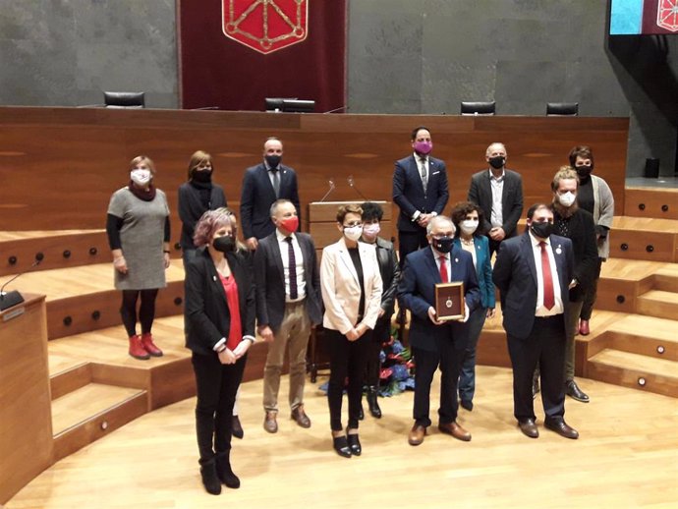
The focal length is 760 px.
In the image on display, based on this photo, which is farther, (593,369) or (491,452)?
(593,369)

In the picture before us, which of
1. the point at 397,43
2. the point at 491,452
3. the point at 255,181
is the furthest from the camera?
the point at 397,43

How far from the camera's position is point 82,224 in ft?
21.1

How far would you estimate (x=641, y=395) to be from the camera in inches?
205

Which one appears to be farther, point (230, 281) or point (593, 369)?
point (593, 369)

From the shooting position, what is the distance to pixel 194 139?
21.8 feet

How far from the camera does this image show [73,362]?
15.7 ft

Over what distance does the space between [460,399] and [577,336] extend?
1.21 metres

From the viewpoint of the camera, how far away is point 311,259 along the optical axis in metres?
4.37

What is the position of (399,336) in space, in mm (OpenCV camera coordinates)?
(441, 599, 5535)

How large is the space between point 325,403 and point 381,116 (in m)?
3.13

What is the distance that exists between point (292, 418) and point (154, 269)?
1254 mm

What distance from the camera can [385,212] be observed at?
18.8 ft

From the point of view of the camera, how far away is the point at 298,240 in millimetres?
4328

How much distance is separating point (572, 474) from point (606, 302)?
2510 millimetres

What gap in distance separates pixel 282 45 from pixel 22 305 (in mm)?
5890

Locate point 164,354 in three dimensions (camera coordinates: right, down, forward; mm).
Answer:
(-1147, 656, 4988)

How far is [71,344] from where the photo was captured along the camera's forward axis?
5.14 m

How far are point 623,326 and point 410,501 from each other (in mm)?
2835

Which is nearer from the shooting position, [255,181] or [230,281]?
[230,281]

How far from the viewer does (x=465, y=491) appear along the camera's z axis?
151 inches

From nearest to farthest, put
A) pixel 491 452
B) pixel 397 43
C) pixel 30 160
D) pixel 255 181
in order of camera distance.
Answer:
pixel 491 452, pixel 255 181, pixel 30 160, pixel 397 43

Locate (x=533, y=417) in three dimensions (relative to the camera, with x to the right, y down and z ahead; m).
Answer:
(1.18, 0.99, 4.60)
